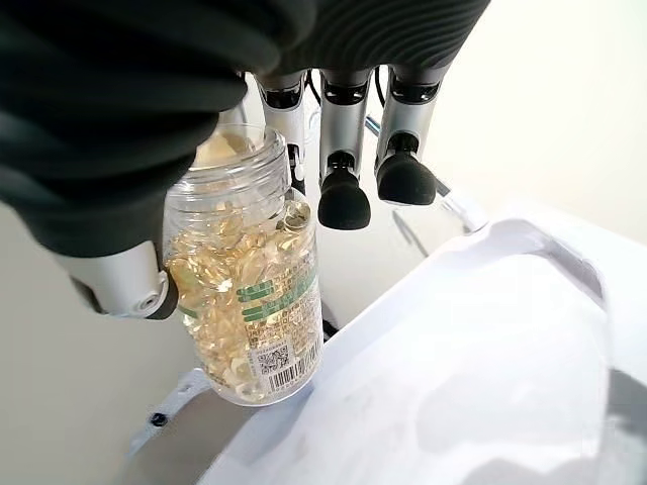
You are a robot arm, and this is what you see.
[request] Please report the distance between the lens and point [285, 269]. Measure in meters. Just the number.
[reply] 0.103
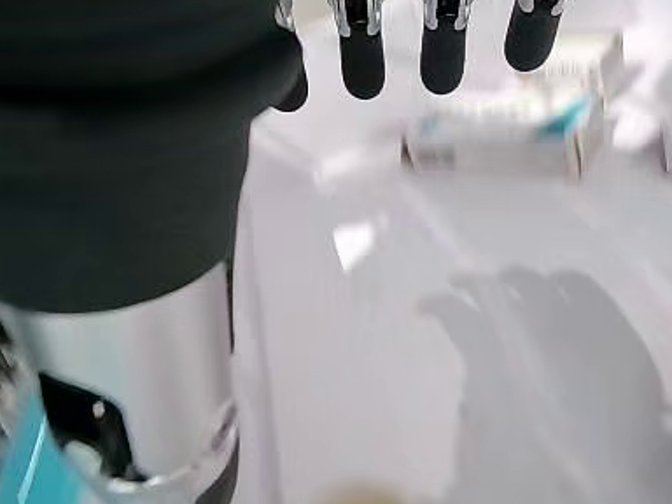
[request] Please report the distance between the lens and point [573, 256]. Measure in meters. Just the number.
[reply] 0.263
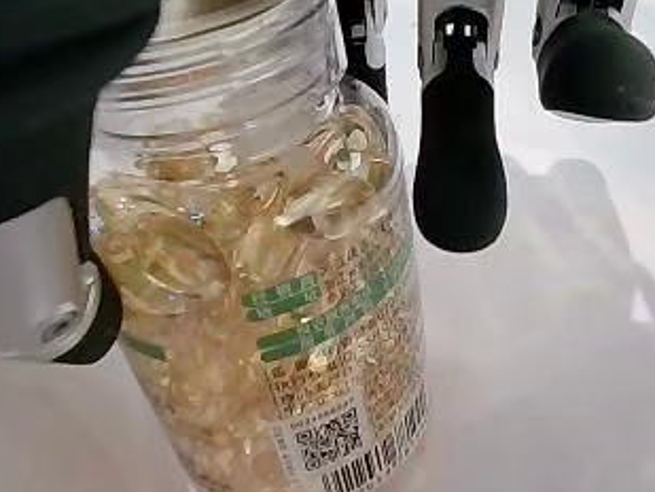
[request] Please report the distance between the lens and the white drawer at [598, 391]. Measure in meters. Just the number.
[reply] 0.150
